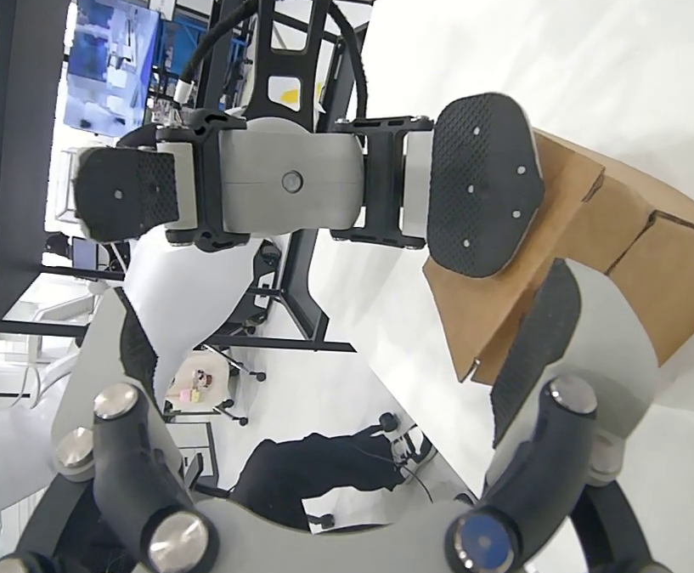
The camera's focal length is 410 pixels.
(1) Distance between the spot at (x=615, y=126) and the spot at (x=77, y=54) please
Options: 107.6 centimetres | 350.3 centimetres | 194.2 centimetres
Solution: 350.3 centimetres
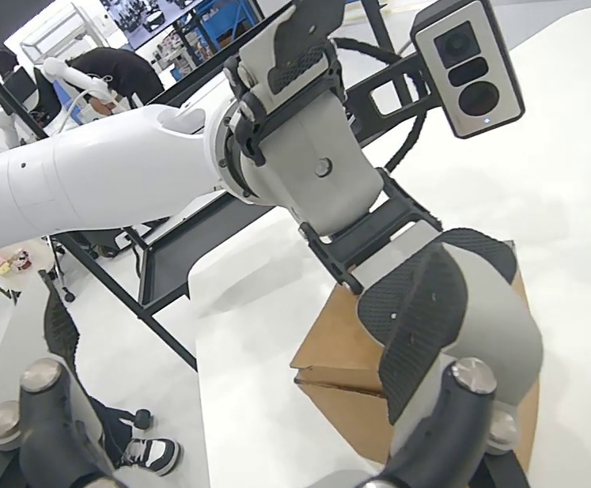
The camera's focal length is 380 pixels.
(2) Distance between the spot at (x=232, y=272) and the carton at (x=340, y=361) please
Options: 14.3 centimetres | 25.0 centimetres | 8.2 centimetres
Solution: 25.0 centimetres
